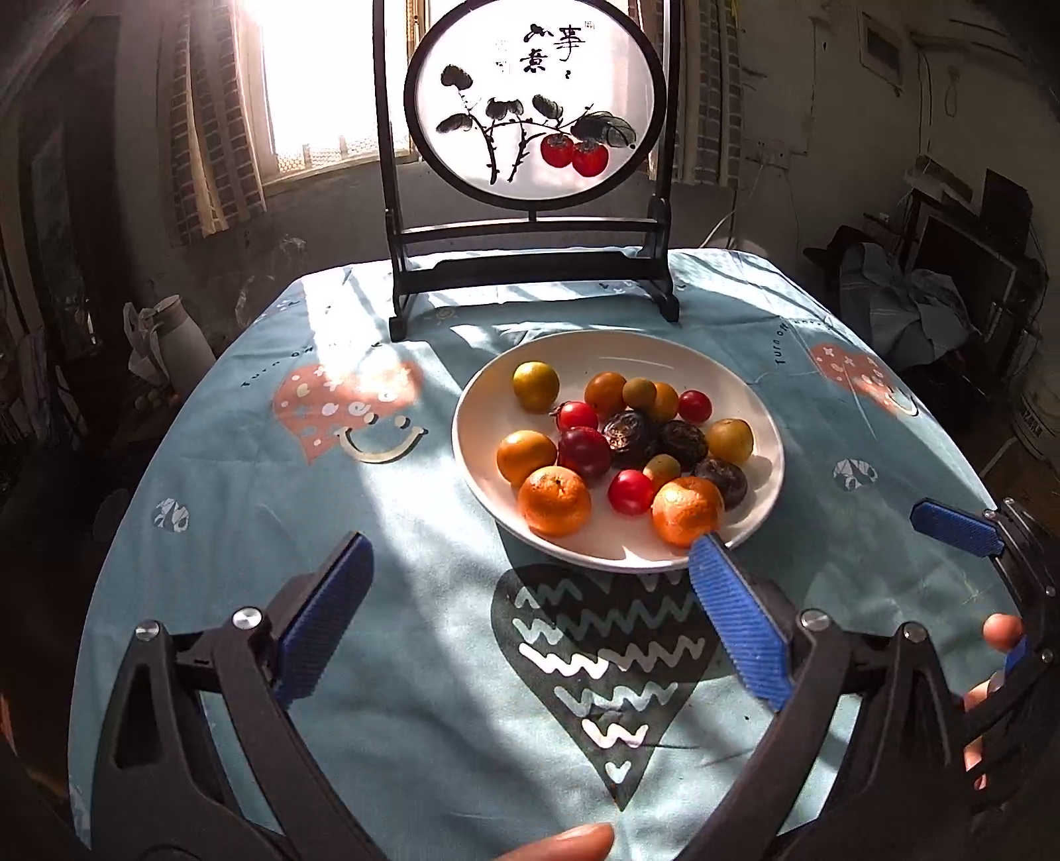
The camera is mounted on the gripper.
Is the dark wrinkled fruit near [727, 476] or is the yellow fruit near [535, 384] the farther one from the camera? Use a full sentence.
Between the dark wrinkled fruit near [727, 476] and the yellow fruit near [535, 384], the object deeper in the scene is the yellow fruit.
Measured side to side, is the yellow fruit near [535, 384] larger than 5.9 cm? True or false?
False
Distance from the dark wrinkled fruit near [727, 476] to the white plate near [613, 542], in centimeters? Use a full sentence.
The distance separating the white plate near [613, 542] and the dark wrinkled fruit near [727, 476] is roughly 9 cm.
